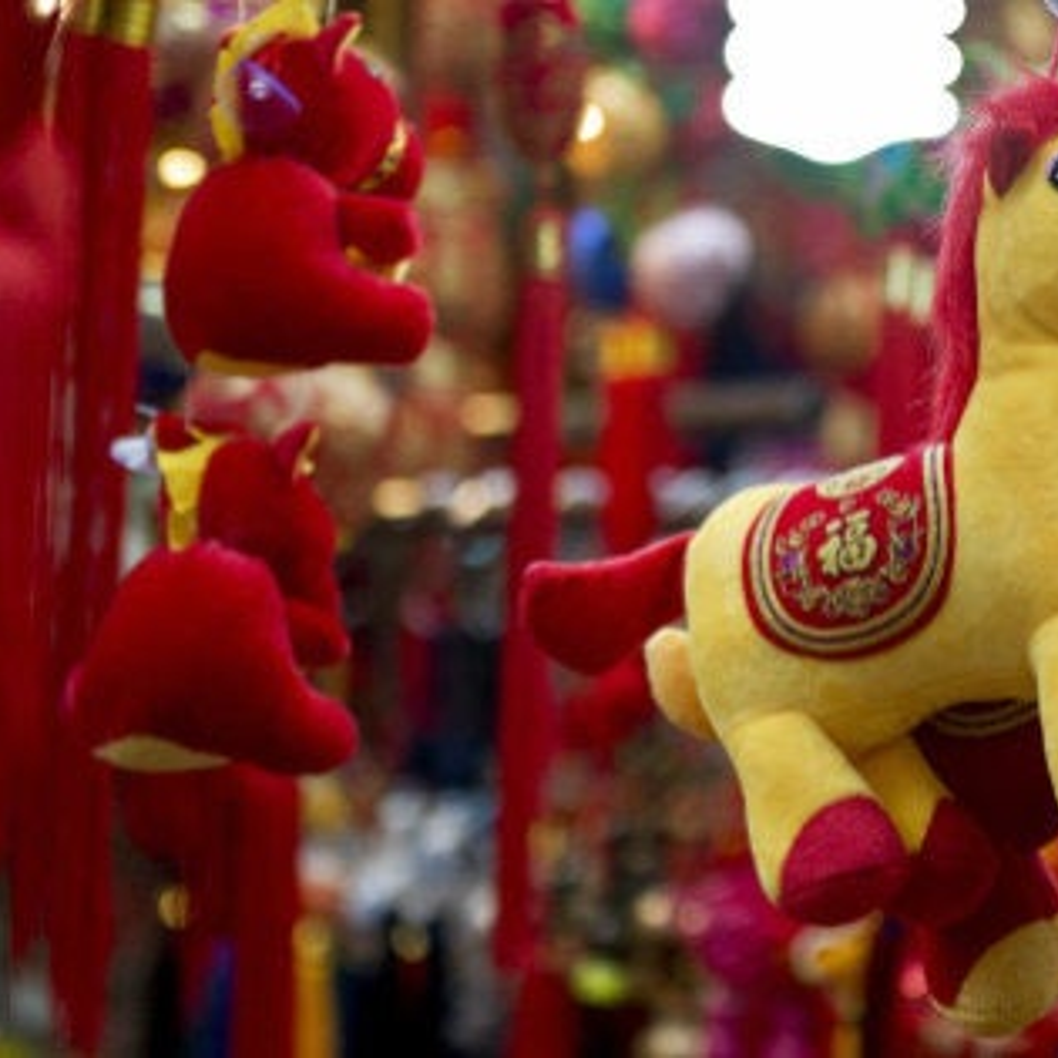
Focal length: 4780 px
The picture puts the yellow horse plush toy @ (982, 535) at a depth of 1.24 m.
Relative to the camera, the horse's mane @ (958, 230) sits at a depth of 1.28 m.
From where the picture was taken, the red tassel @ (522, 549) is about 1.77 m away.
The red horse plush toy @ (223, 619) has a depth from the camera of 1.44 m.
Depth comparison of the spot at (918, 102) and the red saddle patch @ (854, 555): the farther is the spot at (918, 102).
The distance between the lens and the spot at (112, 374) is 1.47 m.
